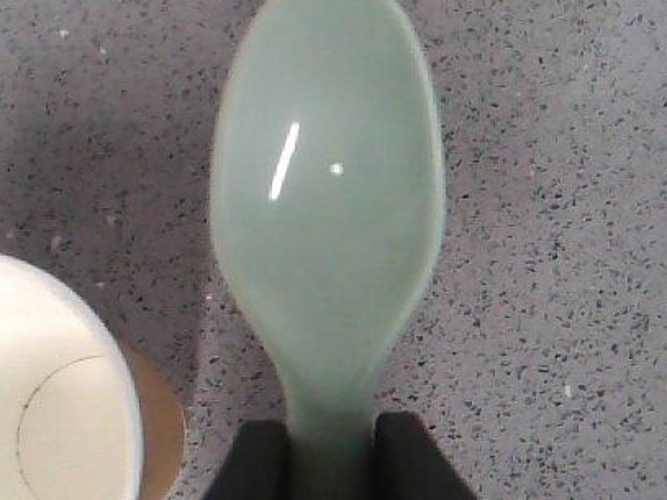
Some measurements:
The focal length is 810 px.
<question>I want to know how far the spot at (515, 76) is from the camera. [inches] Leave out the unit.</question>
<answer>12.2</answer>
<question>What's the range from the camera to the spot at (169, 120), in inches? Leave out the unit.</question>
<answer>12.1</answer>
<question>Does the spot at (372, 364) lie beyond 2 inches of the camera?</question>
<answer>Yes</answer>
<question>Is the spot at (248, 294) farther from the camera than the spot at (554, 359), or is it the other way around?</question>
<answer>spot at (554, 359)</answer>
